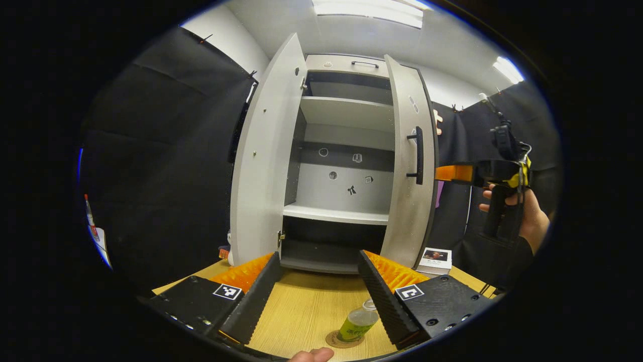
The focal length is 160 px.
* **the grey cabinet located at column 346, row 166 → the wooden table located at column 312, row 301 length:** 624 millimeters
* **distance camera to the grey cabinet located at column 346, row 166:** 707 millimeters
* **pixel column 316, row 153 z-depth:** 715 millimeters
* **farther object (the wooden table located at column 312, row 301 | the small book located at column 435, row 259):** the small book
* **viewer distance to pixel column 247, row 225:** 237 millimeters
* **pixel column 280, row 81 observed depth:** 285 millimeters
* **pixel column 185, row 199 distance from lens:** 609 millimeters
